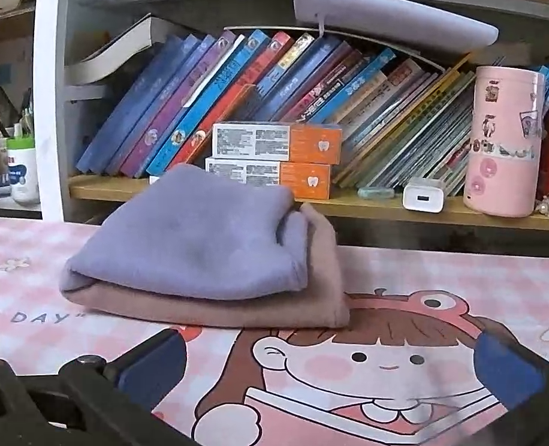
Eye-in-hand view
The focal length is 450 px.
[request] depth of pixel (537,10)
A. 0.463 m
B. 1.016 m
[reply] A
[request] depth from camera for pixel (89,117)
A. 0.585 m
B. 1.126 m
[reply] A
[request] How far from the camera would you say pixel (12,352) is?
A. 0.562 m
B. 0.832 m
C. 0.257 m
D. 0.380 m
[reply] C
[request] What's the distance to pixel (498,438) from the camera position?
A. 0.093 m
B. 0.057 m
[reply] B
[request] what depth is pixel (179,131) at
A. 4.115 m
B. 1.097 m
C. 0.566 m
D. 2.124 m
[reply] C
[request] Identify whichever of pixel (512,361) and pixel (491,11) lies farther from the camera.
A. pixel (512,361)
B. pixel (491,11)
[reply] B
